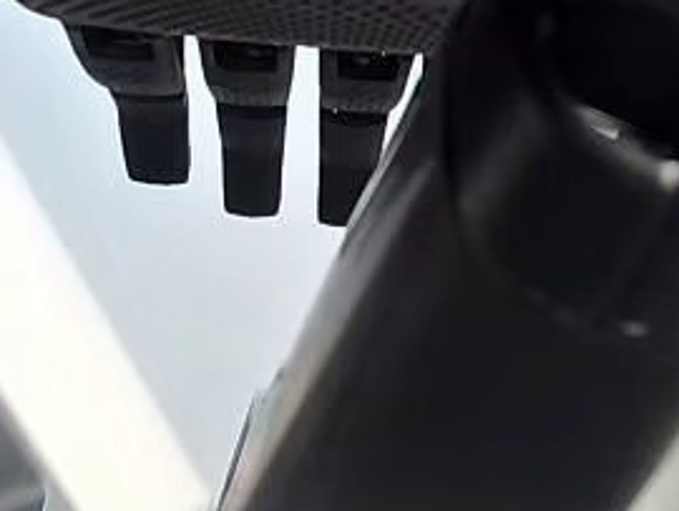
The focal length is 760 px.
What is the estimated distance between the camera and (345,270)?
0.07 m

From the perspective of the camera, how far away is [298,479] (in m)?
0.07

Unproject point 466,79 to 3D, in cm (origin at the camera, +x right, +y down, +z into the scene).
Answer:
(0.9, -1.3, 5.5)

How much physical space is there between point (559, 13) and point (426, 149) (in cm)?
1.3

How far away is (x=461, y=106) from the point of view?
2.17 inches

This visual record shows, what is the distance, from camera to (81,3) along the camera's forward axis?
0.08m

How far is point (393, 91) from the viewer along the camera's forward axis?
11.9 cm

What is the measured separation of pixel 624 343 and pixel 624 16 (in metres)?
0.02

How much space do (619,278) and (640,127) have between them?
0.039 ft

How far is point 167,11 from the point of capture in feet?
0.26

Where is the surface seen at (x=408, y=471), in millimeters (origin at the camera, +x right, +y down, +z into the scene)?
(6, 18, 64)

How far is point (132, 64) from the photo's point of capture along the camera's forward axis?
122 millimetres

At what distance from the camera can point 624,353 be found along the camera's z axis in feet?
0.18

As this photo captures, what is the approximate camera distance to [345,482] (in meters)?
0.07

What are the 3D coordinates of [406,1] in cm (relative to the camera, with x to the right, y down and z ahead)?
(0.6, -2.2, 6.5)
